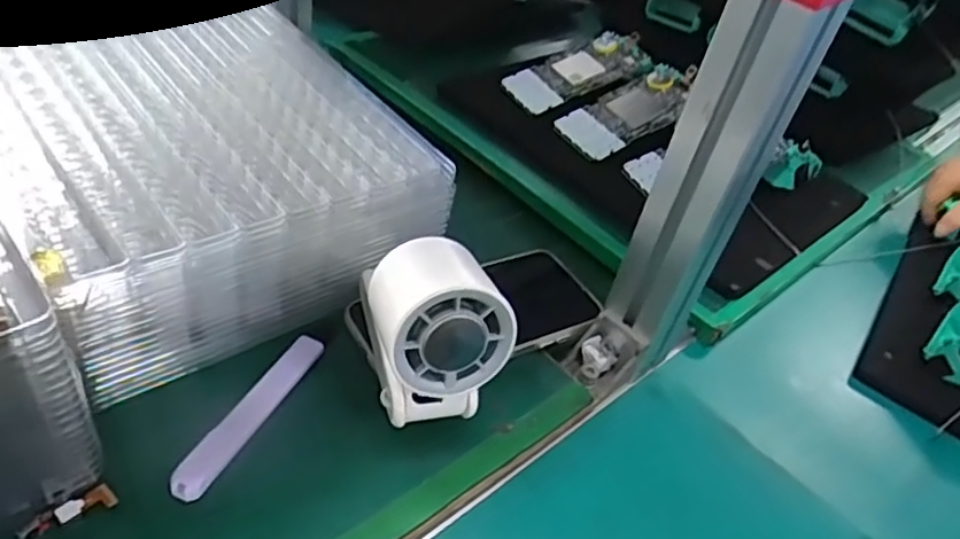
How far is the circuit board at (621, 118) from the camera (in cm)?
62.0
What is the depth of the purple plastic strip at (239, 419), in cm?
35.4
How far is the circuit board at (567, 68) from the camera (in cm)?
66.3
